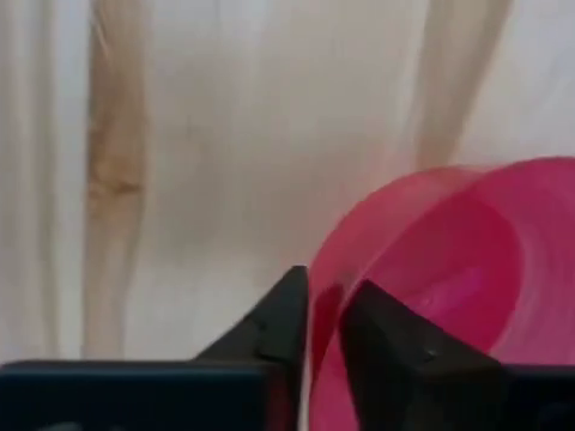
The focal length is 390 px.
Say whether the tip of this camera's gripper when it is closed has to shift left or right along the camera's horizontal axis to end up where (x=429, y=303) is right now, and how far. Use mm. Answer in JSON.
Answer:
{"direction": "right", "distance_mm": 41}

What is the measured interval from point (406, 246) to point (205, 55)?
90 millimetres

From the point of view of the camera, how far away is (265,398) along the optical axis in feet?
0.13

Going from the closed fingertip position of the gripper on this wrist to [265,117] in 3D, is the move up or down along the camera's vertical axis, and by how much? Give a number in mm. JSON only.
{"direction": "up", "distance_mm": 50}

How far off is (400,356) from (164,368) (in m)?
0.04

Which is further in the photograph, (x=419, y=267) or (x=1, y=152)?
(x=419, y=267)

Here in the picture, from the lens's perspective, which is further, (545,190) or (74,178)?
(545,190)

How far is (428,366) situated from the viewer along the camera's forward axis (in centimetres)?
5.6

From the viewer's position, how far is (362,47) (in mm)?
119

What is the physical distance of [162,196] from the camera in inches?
4.60

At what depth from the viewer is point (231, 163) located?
11.9 centimetres

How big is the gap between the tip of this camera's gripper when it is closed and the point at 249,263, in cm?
3.2

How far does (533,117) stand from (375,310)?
0.11 m

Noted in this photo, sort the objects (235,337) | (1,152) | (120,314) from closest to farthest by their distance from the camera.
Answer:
(235,337), (1,152), (120,314)

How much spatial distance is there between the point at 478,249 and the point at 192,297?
103mm

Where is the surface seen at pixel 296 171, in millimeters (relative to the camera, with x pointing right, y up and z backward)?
(3, 14, -125)

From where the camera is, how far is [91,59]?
0.10 m

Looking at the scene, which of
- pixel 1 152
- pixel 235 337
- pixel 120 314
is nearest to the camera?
pixel 235 337

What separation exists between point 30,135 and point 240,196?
0.06 meters

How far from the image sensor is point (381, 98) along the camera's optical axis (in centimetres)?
12.5

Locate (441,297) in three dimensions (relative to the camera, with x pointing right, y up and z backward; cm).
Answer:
(5.7, -3.0, -14.3)

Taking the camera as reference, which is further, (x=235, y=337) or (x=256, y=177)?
(x=256, y=177)

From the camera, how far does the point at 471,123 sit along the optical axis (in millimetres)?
136

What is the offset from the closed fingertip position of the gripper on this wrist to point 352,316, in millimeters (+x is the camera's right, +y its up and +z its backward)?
(2, -2, 26)

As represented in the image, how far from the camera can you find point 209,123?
114 millimetres

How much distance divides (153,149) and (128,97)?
15mm

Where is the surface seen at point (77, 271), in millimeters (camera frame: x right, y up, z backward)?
(-63, -17, -117)
